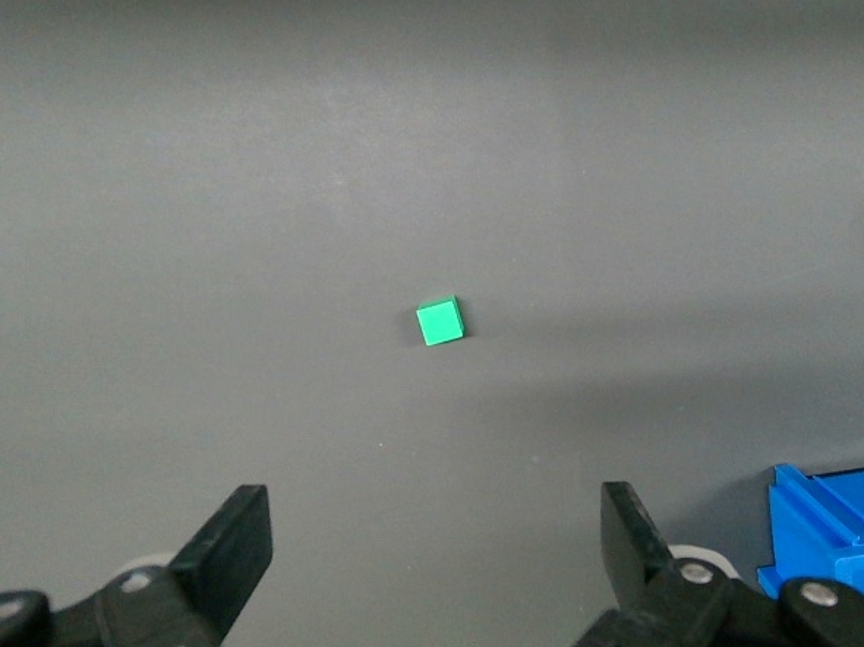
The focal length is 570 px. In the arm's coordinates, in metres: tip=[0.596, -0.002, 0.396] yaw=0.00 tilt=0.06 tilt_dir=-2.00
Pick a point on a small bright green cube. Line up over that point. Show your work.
Small bright green cube: pixel (441, 321)
Where the gripper would land: (473, 310)
Gap right in the picture ≈ -0.030 m
Gap up in the picture ≈ -0.005 m
Picture right, in the arm's axes = (cos(yaw), sin(yaw)) = (cos(0.00), sin(0.00)) = (1.000, 0.000)
Picture up, in the arm's axes = (-sin(yaw), cos(yaw)) = (0.000, 1.000)
Move = gap right · picture right + gap up · picture up = -0.030 · (1.000, 0.000) + (-0.005) · (0.000, 1.000) = (-0.030, -0.005) m
Goal = tip + move = (0.596, -0.002) + (-0.030, -0.005) = (0.566, -0.007) m
Distance to move = √((-0.030)² + (-0.005)²) = 0.030 m
Already lined up (within 0.02 m)? 0.030 ≥ 0.02, so no
